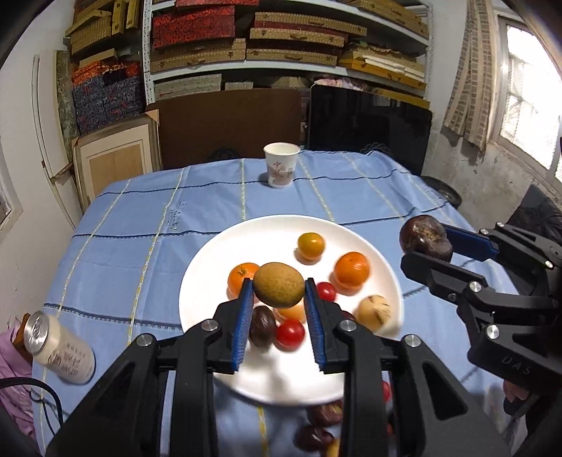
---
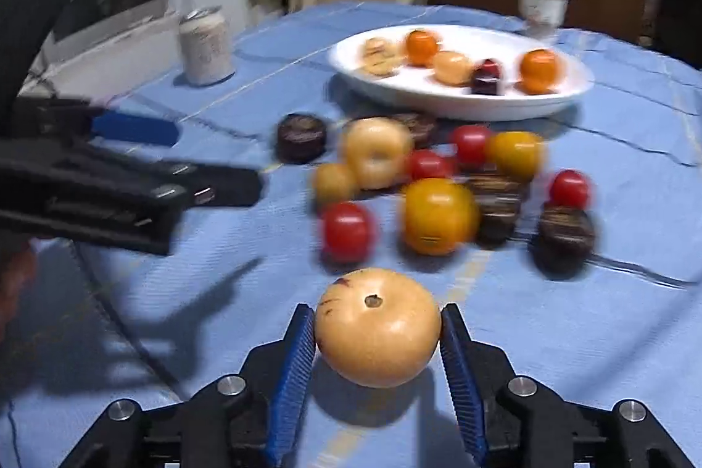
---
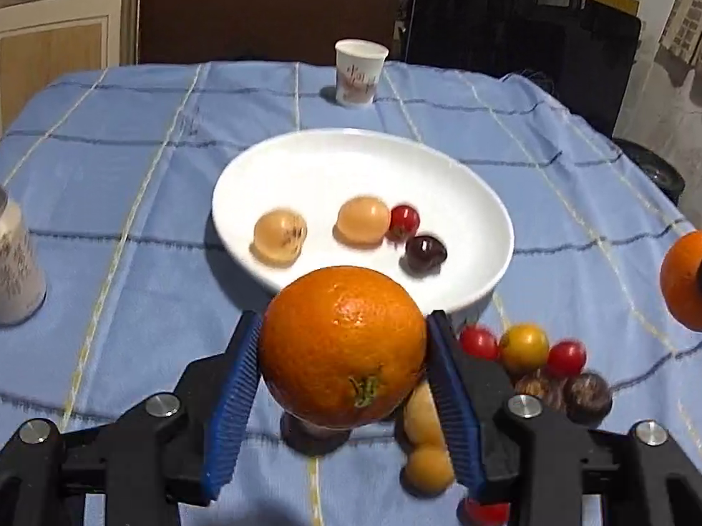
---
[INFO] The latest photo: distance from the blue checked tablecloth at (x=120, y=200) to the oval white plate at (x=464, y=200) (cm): 33.1
